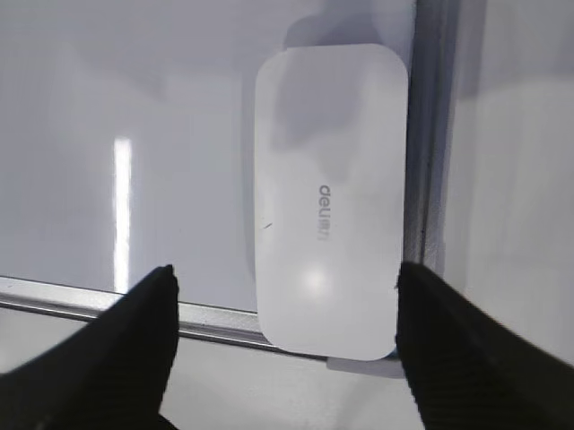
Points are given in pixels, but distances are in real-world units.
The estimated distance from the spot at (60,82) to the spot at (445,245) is 8.6 inches.
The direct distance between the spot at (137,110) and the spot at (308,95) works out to 4.0 inches.
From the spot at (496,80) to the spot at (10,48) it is 10.0 inches.
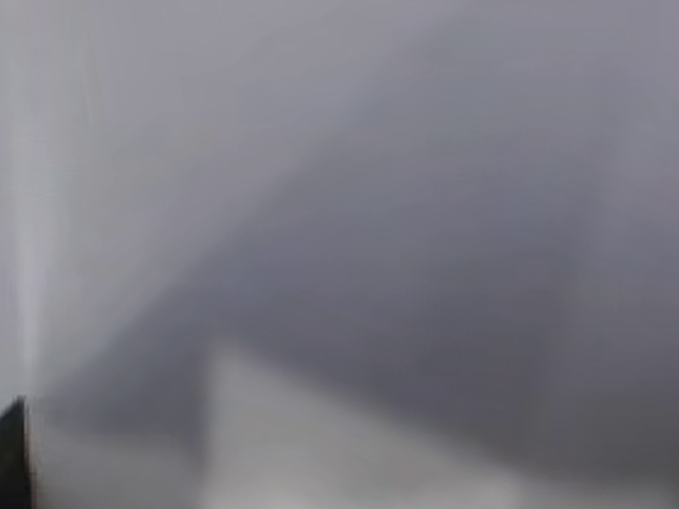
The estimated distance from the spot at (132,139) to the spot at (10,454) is 1.2 inches.
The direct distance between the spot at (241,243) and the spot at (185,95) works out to 0.5 inches.
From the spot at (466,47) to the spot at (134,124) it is 1.0 inches.
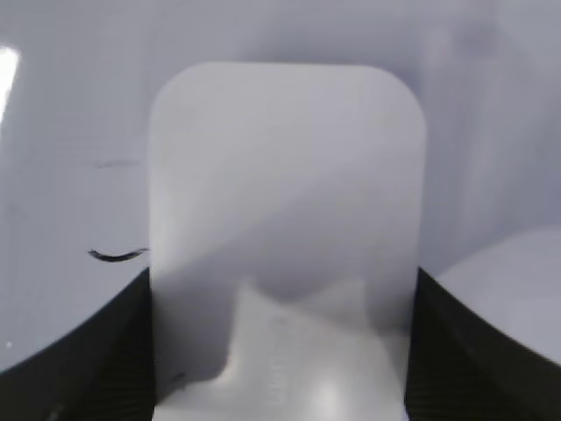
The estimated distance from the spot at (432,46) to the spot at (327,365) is 3.5 inches.
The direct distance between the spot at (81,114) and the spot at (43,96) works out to 0.5 inches.
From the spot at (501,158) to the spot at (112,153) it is 4.5 inches.
